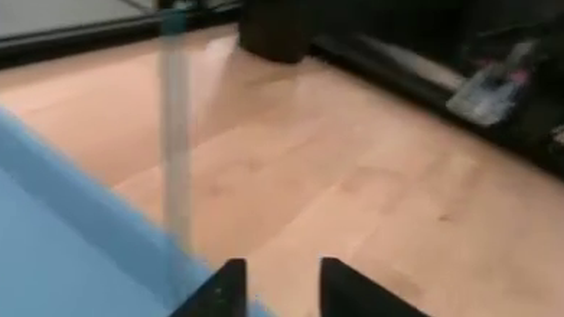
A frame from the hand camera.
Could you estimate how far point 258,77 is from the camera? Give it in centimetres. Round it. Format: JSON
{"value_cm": 49}
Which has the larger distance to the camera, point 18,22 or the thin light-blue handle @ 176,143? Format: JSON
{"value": "point 18,22"}
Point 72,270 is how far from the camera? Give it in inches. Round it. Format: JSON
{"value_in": 9}
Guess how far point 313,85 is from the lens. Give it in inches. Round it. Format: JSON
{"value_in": 20}
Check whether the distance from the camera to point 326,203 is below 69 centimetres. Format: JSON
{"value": true}
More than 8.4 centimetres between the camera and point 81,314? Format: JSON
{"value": true}
